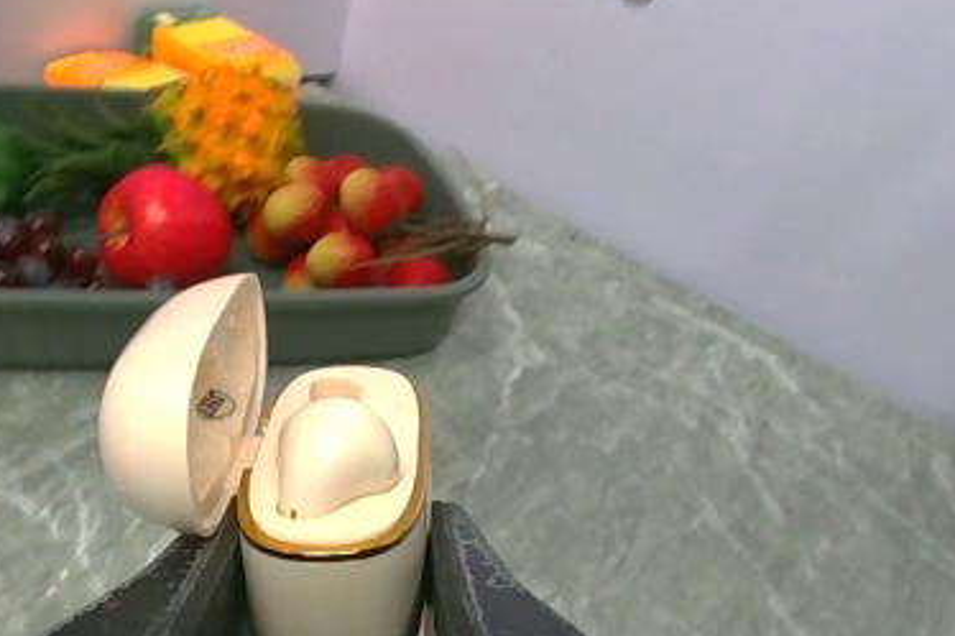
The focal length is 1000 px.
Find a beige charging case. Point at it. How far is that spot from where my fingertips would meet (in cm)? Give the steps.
Where the fingertips would meet: pixel (347, 521), depth ≈ 14.9 cm
Beige charging case: pixel (325, 473), depth ≈ 11.6 cm
Ahead = object depth - fingertip depth = 11.6 - 14.9 = -3.3 cm
Right of the fingertips ≈ -0.1 cm
Down from the fingertips ≈ -0.9 cm
Distance = √(ahead² + right² + down²) = √((-3.3)² + (-0.1)² + (-0.9)²) = 3.4 cm
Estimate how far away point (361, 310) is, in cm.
57.2
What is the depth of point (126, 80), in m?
0.746
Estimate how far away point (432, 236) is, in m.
0.630
